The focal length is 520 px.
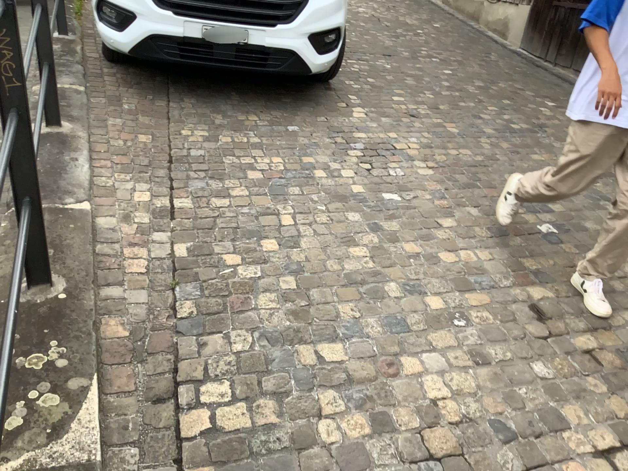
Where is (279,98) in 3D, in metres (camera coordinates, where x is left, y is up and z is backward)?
(0.24, 1.13, -4.26)

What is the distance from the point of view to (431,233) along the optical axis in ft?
8.84

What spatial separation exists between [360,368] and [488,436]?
459 millimetres

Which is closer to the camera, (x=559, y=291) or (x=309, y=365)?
(x=309, y=365)

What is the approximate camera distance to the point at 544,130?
14.9ft

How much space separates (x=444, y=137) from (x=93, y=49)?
9.56 ft

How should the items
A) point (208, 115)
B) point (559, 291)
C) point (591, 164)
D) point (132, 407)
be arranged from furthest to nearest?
point (208, 115)
point (559, 291)
point (591, 164)
point (132, 407)

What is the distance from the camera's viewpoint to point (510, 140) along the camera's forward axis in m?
4.13

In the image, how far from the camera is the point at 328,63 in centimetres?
389

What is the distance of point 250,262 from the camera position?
7.53 feet

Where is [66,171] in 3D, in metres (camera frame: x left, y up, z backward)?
(1.24, 0.33, -2.66)

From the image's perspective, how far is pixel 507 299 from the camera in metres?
2.27

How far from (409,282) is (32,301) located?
1.48 m

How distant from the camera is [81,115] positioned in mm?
3316

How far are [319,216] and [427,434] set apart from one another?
4.39 feet

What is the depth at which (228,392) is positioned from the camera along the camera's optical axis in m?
1.67

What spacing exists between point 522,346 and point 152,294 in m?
1.45

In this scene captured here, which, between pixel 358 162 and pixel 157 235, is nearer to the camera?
pixel 157 235

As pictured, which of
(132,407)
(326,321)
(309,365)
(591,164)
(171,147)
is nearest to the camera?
(132,407)

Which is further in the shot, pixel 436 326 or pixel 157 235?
pixel 157 235

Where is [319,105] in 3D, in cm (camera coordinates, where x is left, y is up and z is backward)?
(-8, 106, -422)

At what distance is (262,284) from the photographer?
7.12 ft

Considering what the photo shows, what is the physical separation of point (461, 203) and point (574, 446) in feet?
5.35
